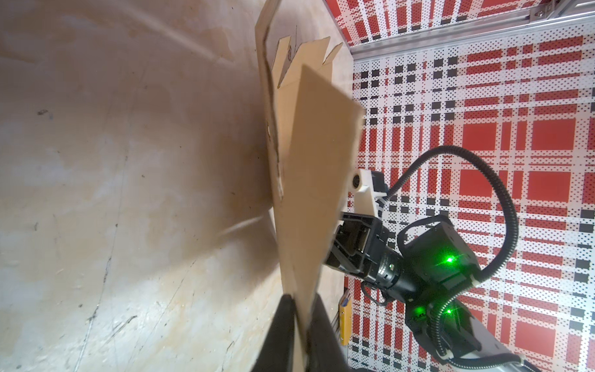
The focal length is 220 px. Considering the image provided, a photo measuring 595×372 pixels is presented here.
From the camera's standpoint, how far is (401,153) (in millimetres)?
672

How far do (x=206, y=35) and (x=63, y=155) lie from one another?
14.4cm

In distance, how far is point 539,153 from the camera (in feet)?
1.732

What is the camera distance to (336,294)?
632mm

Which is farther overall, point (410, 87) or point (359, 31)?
point (410, 87)

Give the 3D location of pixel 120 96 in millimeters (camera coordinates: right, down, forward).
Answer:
(-118, -56, 147)

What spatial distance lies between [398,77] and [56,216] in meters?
0.768

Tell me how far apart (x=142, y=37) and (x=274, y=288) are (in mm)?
308

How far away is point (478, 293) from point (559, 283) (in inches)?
6.44

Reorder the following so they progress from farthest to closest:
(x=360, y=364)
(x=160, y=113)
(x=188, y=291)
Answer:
(x=360, y=364) → (x=188, y=291) → (x=160, y=113)

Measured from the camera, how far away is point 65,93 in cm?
12.4

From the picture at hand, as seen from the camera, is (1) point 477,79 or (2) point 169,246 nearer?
(2) point 169,246

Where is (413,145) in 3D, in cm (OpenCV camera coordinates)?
(34.7, -11.3, 65.6)

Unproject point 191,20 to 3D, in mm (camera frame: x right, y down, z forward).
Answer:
(-91, -133, 187)

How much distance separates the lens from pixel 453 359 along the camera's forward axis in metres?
0.292

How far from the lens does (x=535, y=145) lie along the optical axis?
0.530 metres

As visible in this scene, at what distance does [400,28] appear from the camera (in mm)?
592

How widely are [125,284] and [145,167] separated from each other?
0.078m

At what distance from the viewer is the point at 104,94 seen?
0.140 m

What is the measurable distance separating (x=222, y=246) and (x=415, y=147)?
624 millimetres

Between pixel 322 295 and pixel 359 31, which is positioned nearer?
pixel 322 295

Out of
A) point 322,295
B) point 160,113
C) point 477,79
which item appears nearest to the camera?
point 160,113

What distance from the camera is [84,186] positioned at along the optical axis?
0.134 metres
